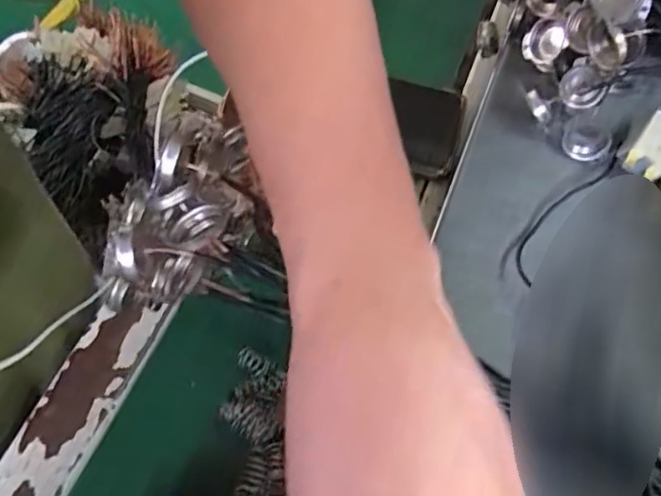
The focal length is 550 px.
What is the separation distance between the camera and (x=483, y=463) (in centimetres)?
16.5

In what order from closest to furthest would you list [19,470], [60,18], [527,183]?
[19,470] → [527,183] → [60,18]

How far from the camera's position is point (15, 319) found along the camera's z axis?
0.317 meters

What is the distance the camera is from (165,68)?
846 millimetres

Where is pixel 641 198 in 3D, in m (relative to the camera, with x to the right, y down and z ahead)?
(0.188, -0.031, 0.320)

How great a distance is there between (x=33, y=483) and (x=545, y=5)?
405 millimetres

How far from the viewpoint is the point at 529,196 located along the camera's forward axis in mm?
334

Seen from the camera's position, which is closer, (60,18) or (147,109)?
(147,109)

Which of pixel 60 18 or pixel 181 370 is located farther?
pixel 60 18

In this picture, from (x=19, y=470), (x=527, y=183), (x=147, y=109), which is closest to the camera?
(x=19, y=470)

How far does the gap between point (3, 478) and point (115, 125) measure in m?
0.586

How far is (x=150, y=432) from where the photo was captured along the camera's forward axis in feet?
1.069

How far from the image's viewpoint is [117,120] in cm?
78.4

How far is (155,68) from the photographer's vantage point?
2.651 feet

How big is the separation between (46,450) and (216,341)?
9.8 centimetres

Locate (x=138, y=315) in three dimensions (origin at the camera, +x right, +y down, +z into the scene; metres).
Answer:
(-0.111, 0.038, 0.333)

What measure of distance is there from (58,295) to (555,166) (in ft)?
1.041

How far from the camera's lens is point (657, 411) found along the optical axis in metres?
0.295

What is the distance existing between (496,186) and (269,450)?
206 mm

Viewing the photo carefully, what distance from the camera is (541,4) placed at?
1.140 ft

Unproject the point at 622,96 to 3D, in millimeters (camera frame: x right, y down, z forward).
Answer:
(205, -107, 367)

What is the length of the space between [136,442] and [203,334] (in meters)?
0.069
